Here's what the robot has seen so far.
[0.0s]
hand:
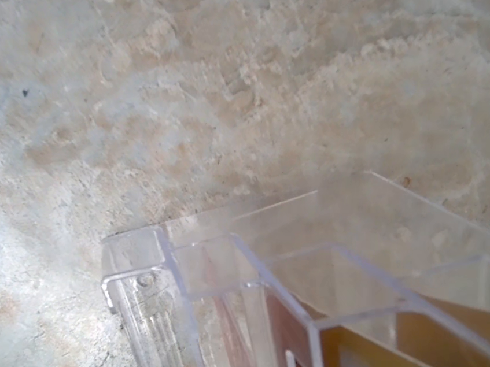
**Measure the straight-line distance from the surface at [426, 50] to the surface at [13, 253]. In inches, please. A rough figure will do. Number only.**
6

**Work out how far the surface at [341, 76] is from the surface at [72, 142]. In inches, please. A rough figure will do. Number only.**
4

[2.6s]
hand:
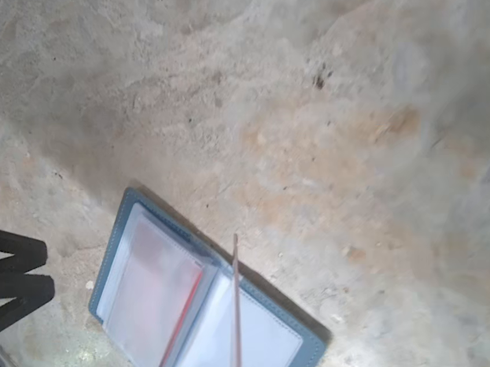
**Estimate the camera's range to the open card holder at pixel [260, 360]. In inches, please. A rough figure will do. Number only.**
9

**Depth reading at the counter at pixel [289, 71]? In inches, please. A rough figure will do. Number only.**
9

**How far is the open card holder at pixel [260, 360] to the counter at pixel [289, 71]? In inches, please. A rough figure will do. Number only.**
6

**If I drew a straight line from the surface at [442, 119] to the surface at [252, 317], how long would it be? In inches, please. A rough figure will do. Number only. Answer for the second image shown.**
5

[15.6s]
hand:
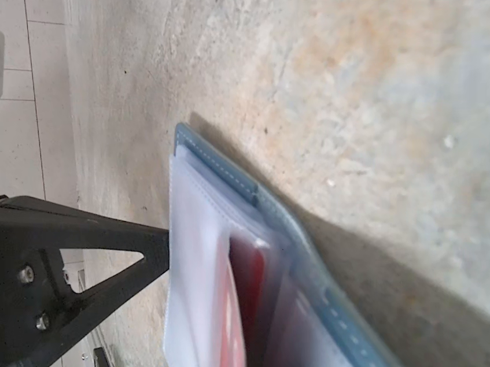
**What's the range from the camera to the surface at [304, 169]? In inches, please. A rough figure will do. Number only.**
4

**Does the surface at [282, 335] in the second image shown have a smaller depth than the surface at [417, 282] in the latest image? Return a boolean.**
false

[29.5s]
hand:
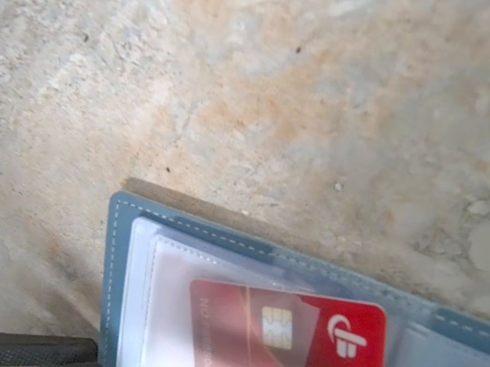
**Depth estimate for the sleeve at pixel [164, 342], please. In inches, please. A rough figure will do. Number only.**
5

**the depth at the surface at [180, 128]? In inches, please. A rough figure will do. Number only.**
5

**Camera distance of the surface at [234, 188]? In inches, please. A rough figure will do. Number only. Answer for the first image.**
6

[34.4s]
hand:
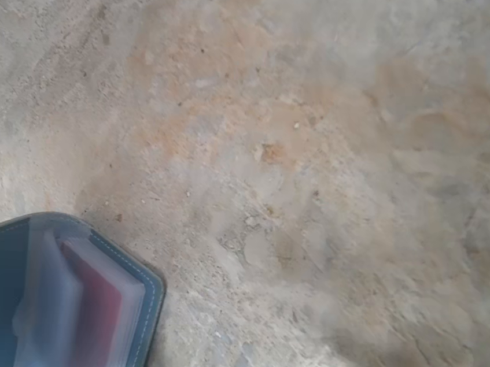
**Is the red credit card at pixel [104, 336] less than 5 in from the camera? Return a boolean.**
false

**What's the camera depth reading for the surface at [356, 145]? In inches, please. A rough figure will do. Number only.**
5

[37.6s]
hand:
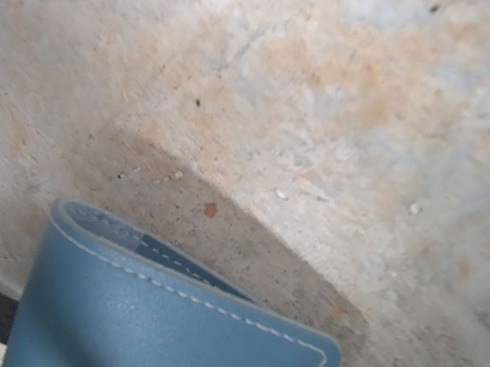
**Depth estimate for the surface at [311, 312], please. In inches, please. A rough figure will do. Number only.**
4

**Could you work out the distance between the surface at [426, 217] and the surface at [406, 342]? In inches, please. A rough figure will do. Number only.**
1

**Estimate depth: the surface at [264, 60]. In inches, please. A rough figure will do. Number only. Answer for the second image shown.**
9

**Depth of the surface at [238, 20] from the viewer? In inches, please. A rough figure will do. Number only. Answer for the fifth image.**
6

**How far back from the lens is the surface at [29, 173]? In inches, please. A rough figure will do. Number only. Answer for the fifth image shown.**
10

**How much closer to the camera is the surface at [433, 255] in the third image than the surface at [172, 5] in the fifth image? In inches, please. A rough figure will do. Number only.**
4

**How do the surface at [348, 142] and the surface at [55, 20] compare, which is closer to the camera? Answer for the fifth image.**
surface at [348, 142]

